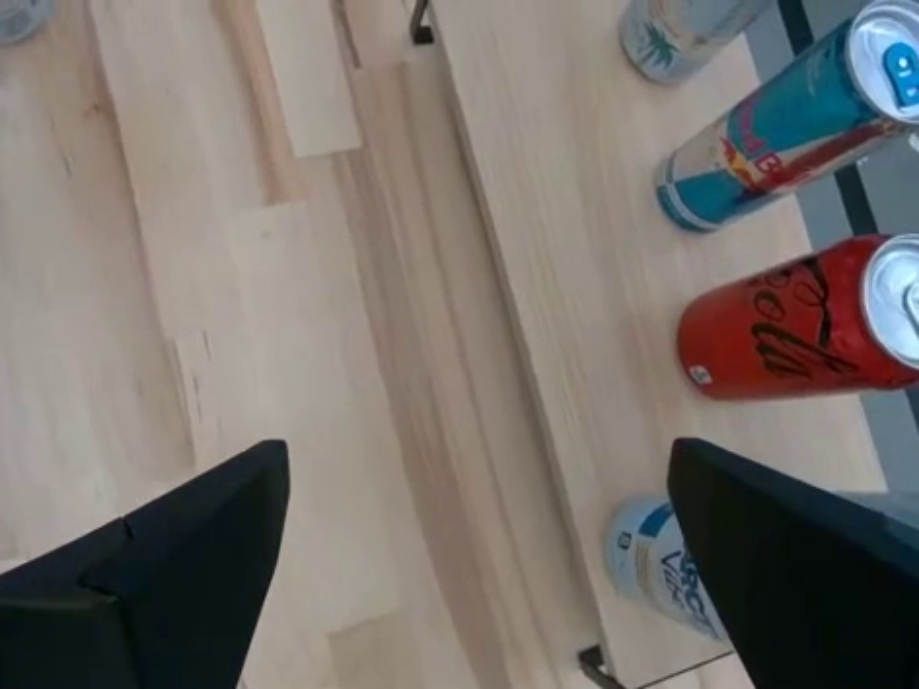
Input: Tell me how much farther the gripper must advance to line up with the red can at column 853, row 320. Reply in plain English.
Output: Estimated 13.5 centimetres.
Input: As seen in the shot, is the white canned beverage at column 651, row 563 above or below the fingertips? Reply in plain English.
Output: The white canned beverage at column 651, row 563 appears below the fingertips in the shot.
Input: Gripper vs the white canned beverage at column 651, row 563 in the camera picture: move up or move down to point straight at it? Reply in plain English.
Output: Needs to go down.
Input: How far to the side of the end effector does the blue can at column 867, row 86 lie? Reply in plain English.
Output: About 15.9 centimetres right, I think.
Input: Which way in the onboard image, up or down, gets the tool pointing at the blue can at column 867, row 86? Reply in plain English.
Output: Up, in the camera frame.
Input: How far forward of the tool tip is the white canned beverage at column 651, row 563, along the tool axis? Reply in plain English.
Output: 14.1 centimetres along the approach axis.
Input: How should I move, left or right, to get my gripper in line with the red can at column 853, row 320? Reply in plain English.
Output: Going by the photo, right.
